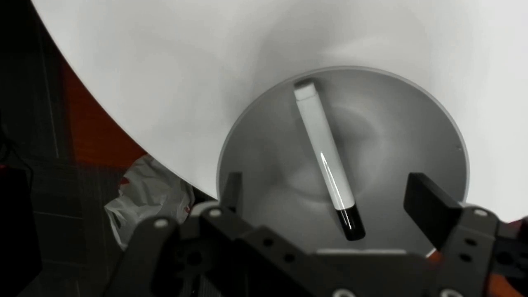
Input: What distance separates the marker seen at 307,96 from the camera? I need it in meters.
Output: Roughly 0.21 m from the viewpoint.
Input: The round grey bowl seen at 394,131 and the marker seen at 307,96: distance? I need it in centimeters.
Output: I'd say 9 cm.
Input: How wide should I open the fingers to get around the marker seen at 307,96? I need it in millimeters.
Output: About 16 mm, judging by the image.
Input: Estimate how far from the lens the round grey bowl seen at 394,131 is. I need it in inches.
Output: About 10 in.
